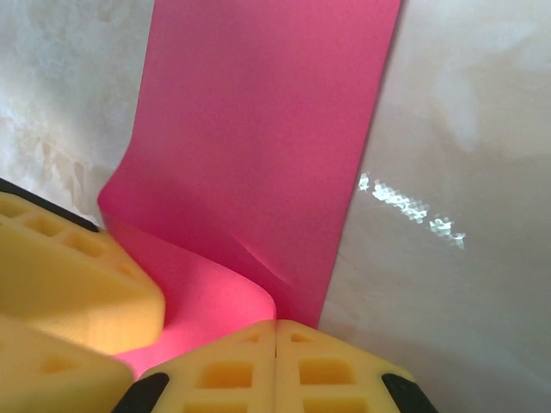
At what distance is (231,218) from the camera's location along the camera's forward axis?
105 mm

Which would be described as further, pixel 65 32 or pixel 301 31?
pixel 65 32

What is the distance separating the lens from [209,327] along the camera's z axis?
109mm

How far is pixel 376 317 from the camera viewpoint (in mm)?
82

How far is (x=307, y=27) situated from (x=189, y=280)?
85 millimetres

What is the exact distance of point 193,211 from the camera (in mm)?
114

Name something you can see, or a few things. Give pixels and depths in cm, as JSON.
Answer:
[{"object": "sheet", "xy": [259, 129], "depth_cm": 9.9}]

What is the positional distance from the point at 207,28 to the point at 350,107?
60 millimetres

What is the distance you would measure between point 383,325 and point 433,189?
3.4 cm

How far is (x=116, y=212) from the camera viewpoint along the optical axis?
0.14 meters

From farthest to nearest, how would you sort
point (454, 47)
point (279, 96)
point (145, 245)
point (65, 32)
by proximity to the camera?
1. point (65, 32)
2. point (145, 245)
3. point (279, 96)
4. point (454, 47)

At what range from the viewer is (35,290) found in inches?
3.17

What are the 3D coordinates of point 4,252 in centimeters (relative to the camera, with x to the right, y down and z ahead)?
(-6.6, 1.0, 8.2)

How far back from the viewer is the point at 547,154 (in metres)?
0.07

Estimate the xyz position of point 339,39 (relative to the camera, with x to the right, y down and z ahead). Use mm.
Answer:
(17, -44, 87)

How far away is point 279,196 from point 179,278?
1.88 inches

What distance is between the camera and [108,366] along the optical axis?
61 millimetres
